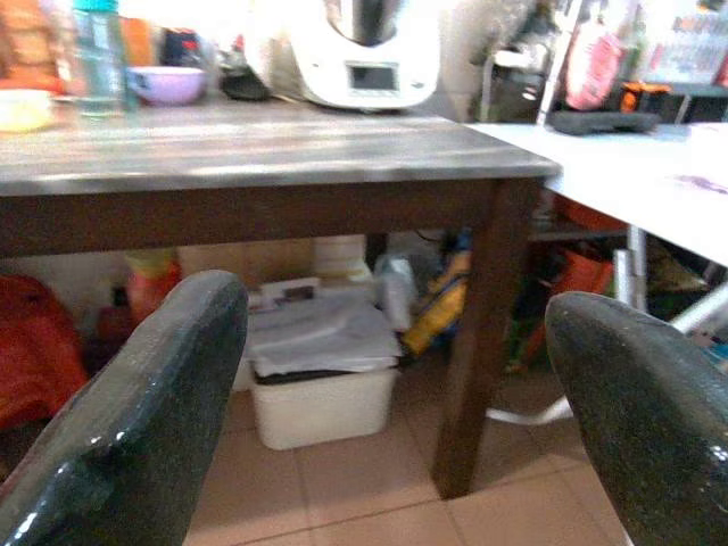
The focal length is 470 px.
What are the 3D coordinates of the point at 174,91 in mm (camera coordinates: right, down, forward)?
(-355, -331, 848)

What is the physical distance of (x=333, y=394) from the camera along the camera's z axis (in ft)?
3.130

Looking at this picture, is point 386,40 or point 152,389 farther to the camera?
point 386,40

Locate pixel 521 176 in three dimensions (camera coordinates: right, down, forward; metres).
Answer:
(0.197, -0.122, 0.595)

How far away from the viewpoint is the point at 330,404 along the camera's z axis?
3.188ft

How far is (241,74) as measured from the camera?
959 mm

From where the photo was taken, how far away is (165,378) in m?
0.064

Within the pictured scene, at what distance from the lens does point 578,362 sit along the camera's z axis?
0.289ft

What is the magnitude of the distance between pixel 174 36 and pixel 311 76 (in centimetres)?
32.9

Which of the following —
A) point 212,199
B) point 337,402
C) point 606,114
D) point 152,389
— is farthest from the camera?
point 337,402

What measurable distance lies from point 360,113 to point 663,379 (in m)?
0.872

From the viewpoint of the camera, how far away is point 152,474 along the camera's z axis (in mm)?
61

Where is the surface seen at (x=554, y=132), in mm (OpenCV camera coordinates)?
(334, -249, 828)

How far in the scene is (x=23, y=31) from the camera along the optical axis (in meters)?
0.819

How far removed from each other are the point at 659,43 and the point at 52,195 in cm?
107.1

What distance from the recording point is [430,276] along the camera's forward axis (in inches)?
44.83

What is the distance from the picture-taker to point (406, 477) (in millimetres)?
971

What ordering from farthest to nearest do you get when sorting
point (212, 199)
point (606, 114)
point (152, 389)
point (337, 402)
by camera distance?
point (337, 402) → point (606, 114) → point (212, 199) → point (152, 389)

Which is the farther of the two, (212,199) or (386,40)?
(386,40)

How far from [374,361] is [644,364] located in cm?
88.1

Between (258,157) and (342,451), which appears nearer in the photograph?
(258,157)

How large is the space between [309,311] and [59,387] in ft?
1.583

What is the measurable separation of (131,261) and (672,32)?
3.970 feet
